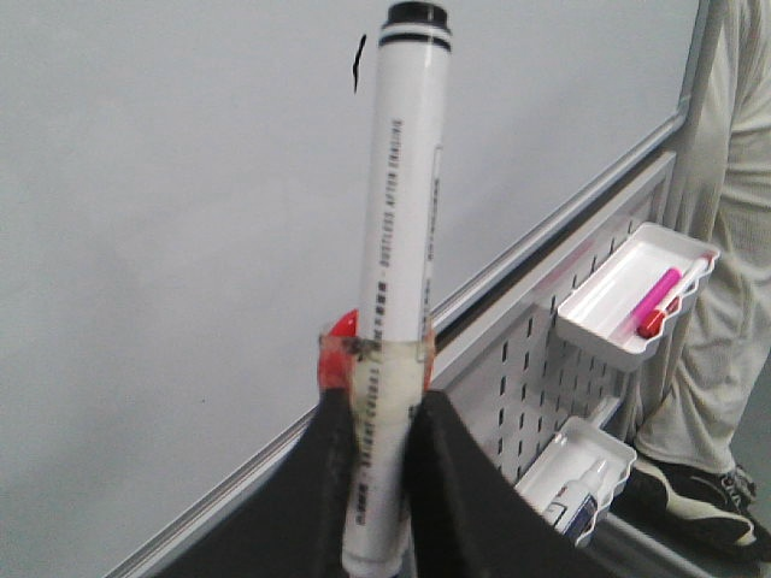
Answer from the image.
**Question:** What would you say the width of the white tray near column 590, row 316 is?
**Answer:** about 9.1 centimeters

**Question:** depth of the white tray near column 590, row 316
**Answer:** about 57.2 centimeters

